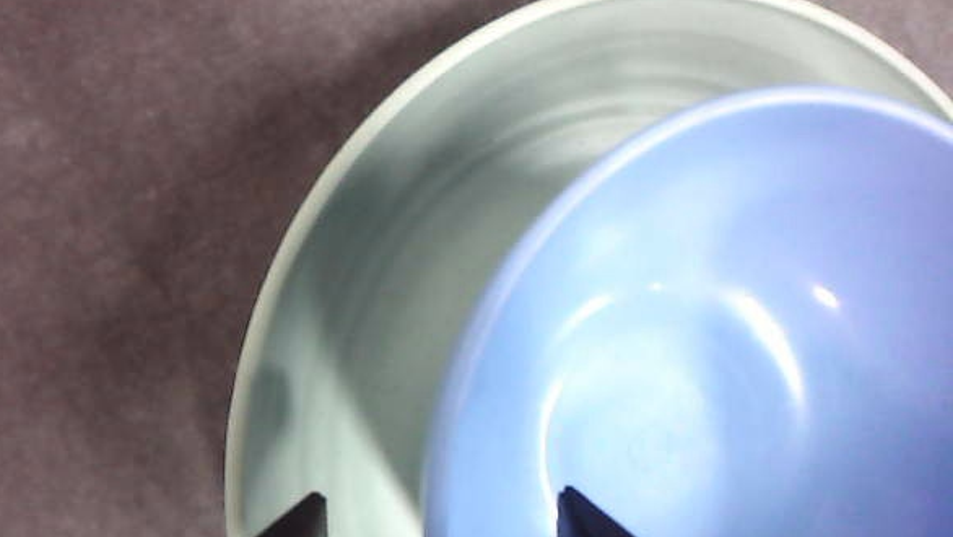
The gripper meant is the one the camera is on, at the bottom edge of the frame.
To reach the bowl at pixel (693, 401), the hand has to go right.
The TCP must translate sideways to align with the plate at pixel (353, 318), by 1.9 cm to the left.
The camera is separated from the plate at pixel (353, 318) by 14.9 cm.
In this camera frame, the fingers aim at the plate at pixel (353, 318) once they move up.
